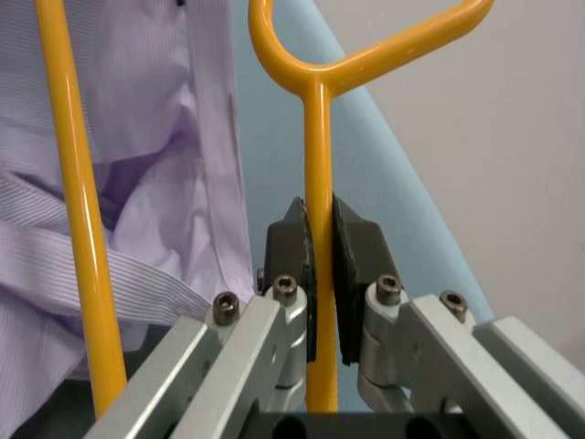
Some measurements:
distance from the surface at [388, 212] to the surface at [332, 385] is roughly 376 millimeters
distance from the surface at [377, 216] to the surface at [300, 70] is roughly 369 millimeters
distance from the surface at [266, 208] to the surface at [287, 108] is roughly 131 millimeters
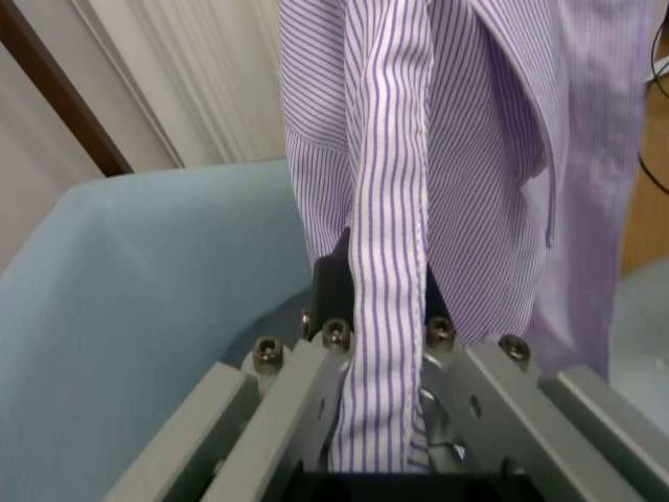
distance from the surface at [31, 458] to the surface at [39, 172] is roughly 429 millimeters
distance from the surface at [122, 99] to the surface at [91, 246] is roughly 511 millimeters
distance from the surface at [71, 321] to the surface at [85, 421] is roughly 108 millimeters
